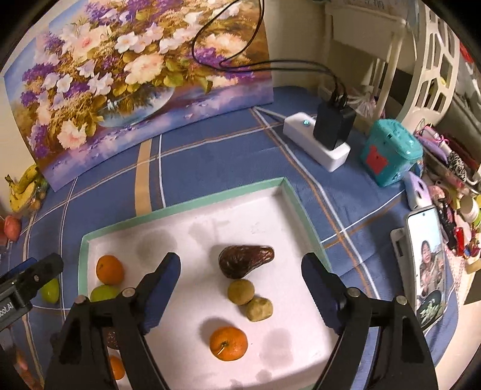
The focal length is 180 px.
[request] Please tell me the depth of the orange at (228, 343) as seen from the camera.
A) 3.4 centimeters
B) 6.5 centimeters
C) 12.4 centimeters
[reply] C
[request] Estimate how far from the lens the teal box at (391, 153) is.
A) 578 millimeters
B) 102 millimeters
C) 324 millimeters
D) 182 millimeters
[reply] D
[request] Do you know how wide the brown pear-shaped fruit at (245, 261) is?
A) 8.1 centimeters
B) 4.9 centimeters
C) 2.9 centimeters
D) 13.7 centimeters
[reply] C
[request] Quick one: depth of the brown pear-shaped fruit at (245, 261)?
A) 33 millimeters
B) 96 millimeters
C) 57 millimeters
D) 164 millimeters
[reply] D
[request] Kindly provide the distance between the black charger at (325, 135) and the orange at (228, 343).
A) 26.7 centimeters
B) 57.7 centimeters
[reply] A
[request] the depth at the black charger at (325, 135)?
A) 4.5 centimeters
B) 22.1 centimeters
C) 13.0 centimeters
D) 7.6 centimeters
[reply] B
